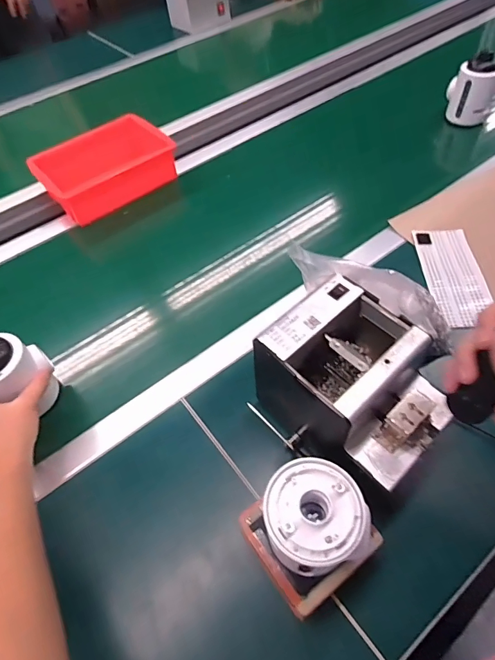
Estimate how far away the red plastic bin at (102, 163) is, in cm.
81.8
